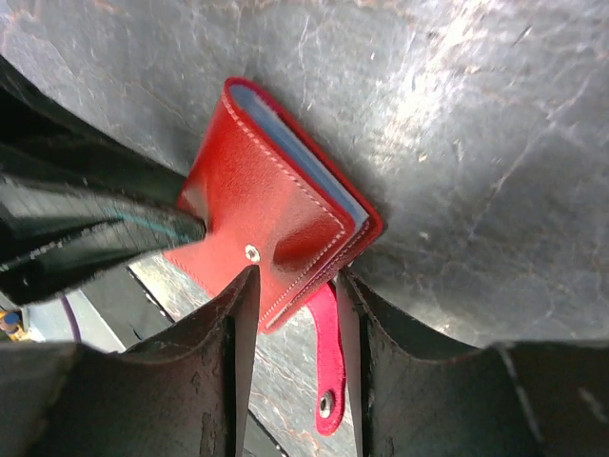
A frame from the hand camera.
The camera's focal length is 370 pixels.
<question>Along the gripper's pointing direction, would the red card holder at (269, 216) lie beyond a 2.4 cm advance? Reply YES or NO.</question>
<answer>NO</answer>
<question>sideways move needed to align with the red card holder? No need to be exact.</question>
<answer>1 cm left</answer>
